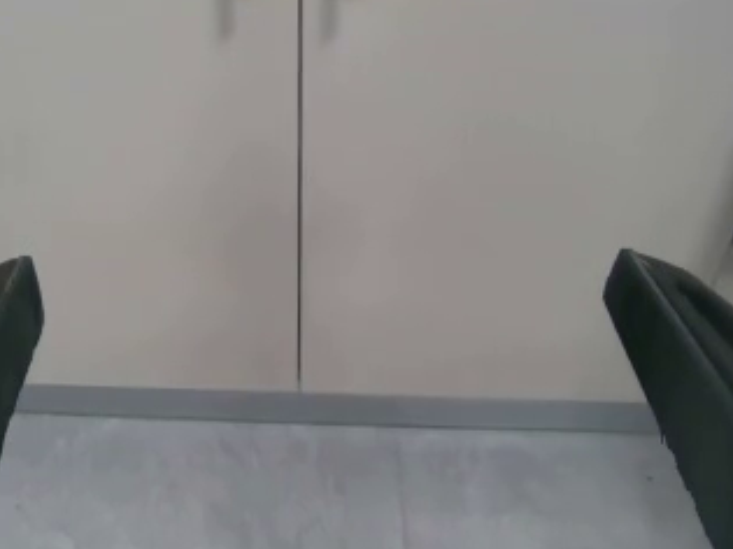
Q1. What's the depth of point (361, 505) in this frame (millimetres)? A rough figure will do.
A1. 917

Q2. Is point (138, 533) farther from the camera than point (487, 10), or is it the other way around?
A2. point (138, 533)

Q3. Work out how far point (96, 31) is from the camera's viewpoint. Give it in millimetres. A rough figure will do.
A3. 612

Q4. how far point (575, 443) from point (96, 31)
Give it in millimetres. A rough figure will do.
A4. 763

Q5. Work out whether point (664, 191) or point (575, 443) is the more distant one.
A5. point (575, 443)

